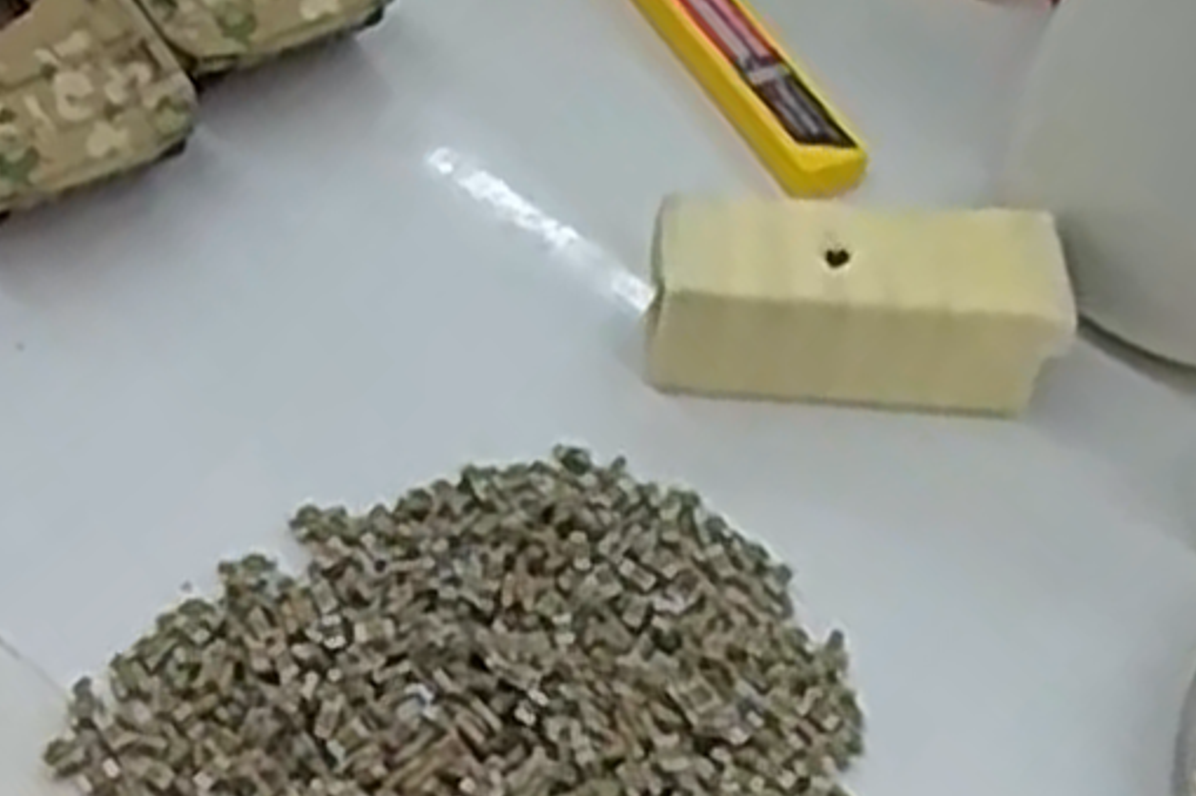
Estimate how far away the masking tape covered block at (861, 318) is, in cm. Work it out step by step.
Endpoints: (653, 296), (1078, 315)
Actual size ≈ 7.2 cm
Size in the image = √((1078 - 653)² + (315 - 296)²) = 425 px
Focal length ≈ 1880 px
Depth = focal length × actual size / size in the image = 1880 × 7.2 / 425 = 31.8 cm
